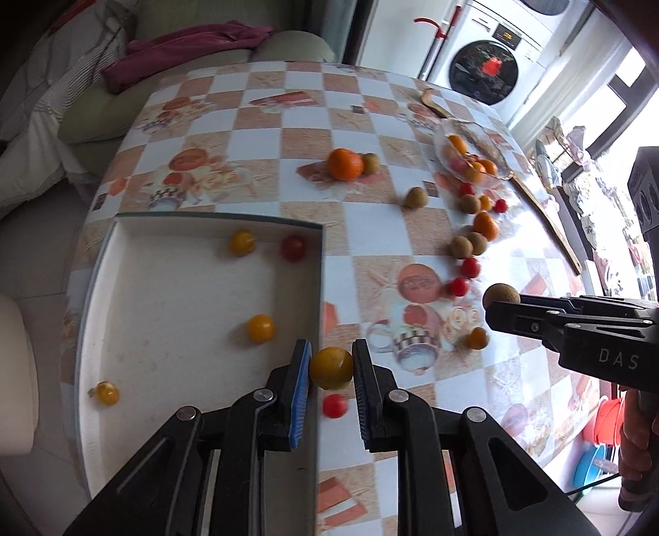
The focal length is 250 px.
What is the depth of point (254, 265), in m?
0.213
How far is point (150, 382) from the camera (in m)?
0.159
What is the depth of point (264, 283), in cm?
21.0
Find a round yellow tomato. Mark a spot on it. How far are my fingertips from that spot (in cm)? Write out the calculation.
Where the fingertips would meet: pixel (331, 347), depth: about 13.1 cm
Round yellow tomato: pixel (332, 368), depth: about 10.8 cm
Ahead = object depth - fingertip depth = 10.8 - 13.1 = -2.3 cm
Right of the fingertips: about 0.0 cm
Down from the fingertips: about 0.3 cm
Straight-line distance = sqrt(ahead^2 + right^2 + down^2) = sqrt((-2.3)^2 + 0.0^2 + 0.3^2) = 2.3 cm
